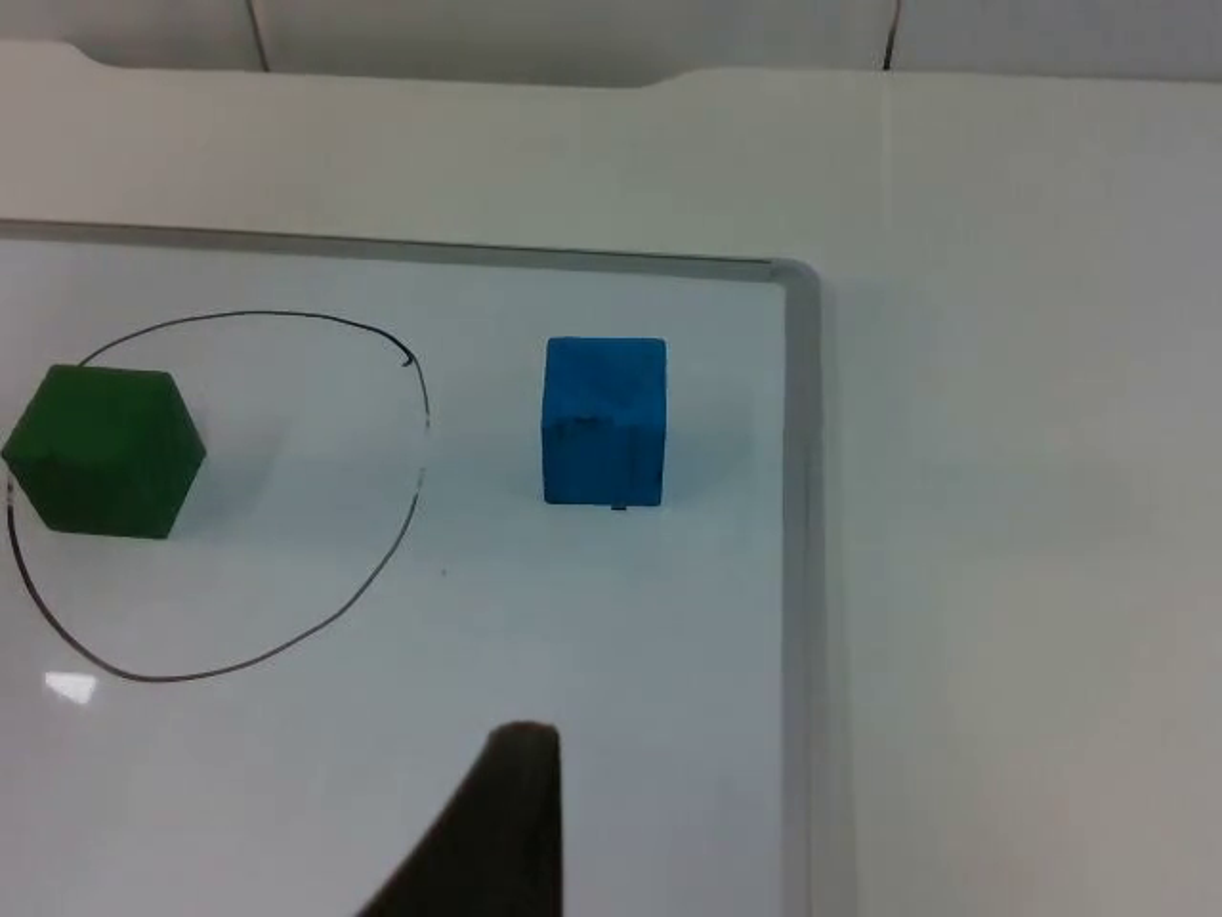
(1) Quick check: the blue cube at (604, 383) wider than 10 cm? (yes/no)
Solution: no
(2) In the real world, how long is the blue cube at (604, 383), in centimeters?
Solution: 6.9
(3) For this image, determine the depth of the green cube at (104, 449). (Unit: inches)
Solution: 17.6
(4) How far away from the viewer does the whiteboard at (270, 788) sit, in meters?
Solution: 0.411
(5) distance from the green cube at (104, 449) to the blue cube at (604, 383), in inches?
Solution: 7.6
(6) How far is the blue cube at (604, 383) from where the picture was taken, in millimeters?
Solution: 465
